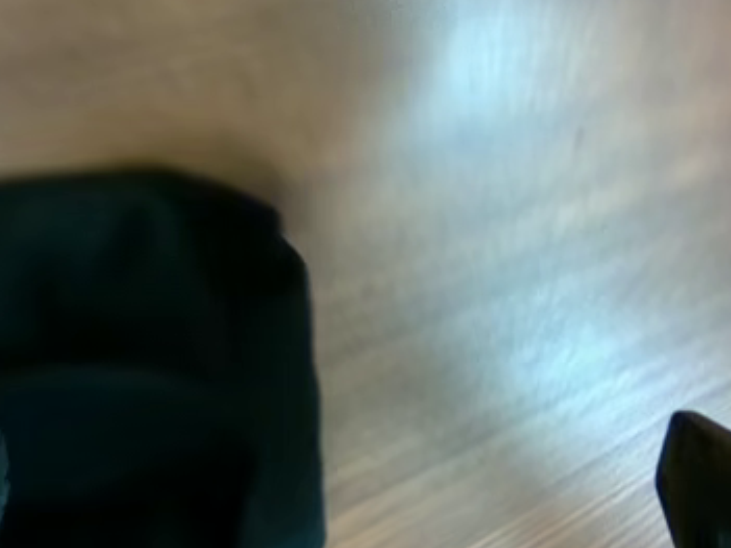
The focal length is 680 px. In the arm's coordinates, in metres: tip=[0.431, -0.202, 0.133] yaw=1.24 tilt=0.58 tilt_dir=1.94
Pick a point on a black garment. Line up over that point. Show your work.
Black garment: at (76, 307)
Spot straight below the gripper: (145, 271)
Gap right in the image ≈ -0.022 m
Gap up in the image ≈ -0.010 m
Image right, in the arm's axes = (cos(yaw), sin(yaw)) = (cos(1.24), sin(1.24)) = (0.325, 0.946)
Image up, in the arm's axes = (-sin(yaw), cos(yaw)) = (-0.946, 0.325)
Move = gap right × image right + gap up × image up = -0.022 × (0.325, 0.946) + (-0.010) × (-0.946, 0.325) = (0.002, -0.024) m
Target = tip + move = (0.431, -0.202) + (0.002, -0.024) = (0.433, -0.226) m
Length of the move = √(0.002² + (-0.024)²) = 0.024 m
Already lined up (within 0.02 m)? 0.024 ≥ 0.02, so no
